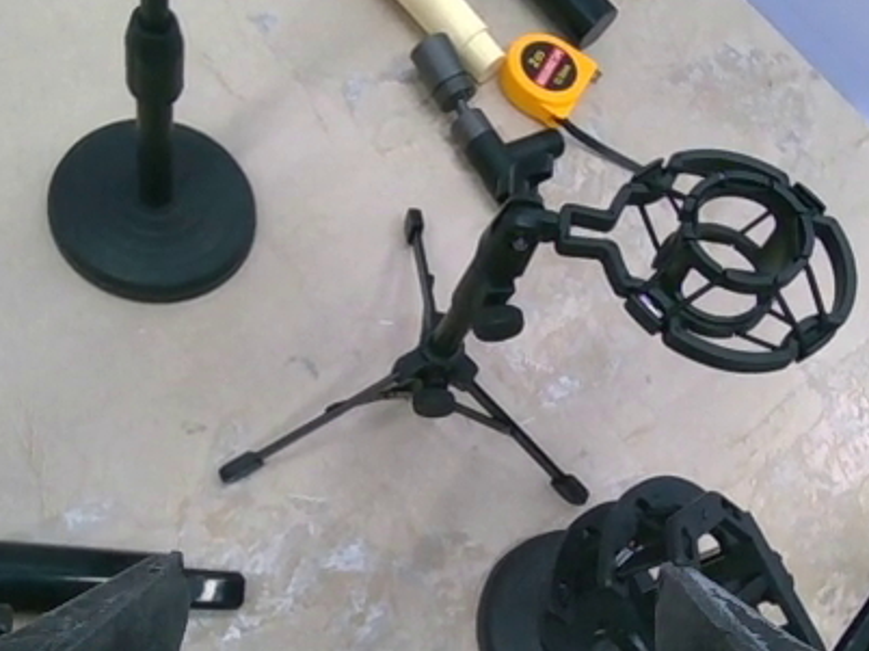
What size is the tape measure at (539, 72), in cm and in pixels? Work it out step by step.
Actual size ≈ 5.5 cm
Edge pixels: (509, 50), (577, 99)
Size in the image = √((577 − 509)² + (99 − 50)²) = 84 px
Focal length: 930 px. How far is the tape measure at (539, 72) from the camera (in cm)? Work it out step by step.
Depth = focal length × actual size ÷ size in the image = 930 × 5.5 ÷ 84 = 60.9 cm
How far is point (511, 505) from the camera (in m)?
0.524
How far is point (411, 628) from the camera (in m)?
0.485
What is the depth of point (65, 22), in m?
0.540
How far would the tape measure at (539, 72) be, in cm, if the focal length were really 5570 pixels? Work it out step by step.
Depth = focal length × actual size ÷ size in the image = 5570 × 5.5 ÷ 84 = 364.7 cm
